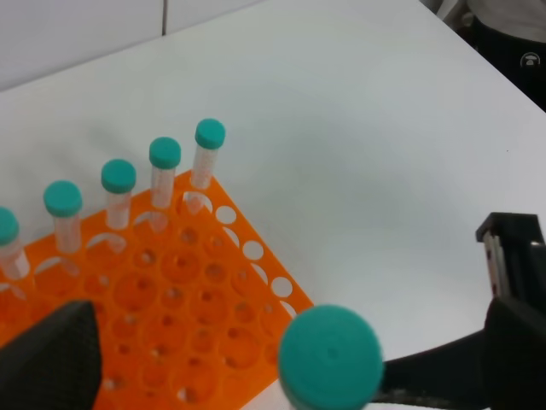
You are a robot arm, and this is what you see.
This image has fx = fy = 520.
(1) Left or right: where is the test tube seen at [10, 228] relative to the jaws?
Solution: The answer is left.
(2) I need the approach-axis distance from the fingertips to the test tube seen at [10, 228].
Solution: Estimated 13 cm.
